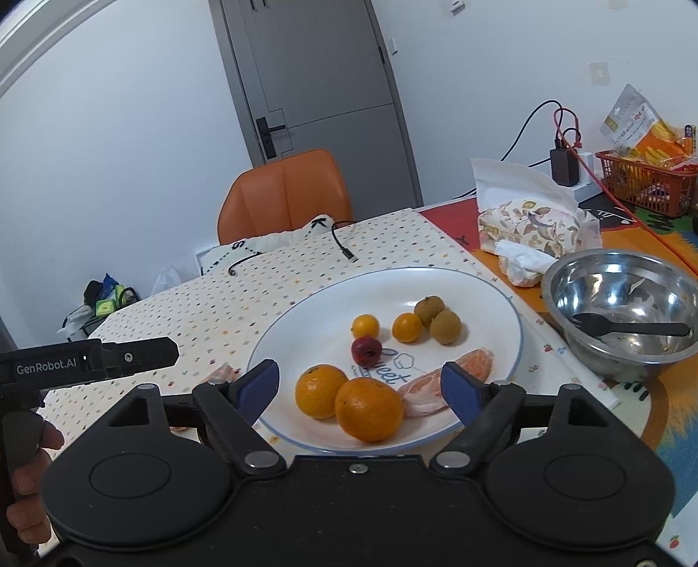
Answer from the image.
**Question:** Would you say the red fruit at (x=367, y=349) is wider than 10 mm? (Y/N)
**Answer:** Y

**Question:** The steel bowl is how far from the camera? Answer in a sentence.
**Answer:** The steel bowl is at a depth of 209 mm.

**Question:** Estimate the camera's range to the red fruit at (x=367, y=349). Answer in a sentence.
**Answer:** The camera is separated from the red fruit at (x=367, y=349) by 250 mm.

